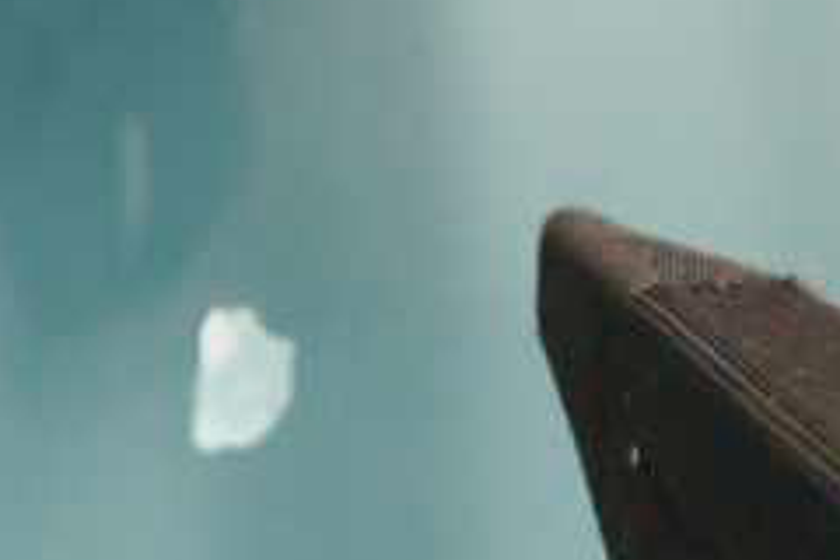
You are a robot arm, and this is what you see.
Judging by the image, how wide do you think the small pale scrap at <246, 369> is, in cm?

Just about 1.2 cm.

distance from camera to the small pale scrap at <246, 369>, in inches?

It's about 11.1 in away.

